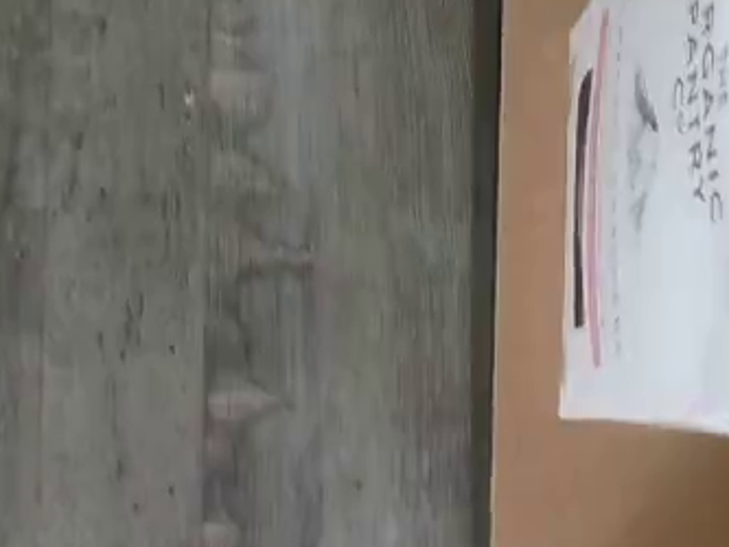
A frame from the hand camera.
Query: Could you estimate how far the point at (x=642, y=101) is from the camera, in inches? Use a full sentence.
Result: The point at (x=642, y=101) is at a depth of 11.2 inches.
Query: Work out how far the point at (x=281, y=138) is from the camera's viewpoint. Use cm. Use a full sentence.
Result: Looking through the camera, the point at (x=281, y=138) is about 47.0 centimeters away.
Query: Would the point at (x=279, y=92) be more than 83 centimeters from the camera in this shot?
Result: No
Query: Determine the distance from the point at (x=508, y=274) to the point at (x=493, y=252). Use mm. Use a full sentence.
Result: The estimated distance from the point at (x=493, y=252) to the point at (x=508, y=274) is 69 millimeters.
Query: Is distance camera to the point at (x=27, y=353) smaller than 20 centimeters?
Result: No
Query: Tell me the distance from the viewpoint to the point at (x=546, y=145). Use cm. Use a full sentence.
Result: Relative to the camera, the point at (x=546, y=145) sits at a depth of 40.2 centimeters.
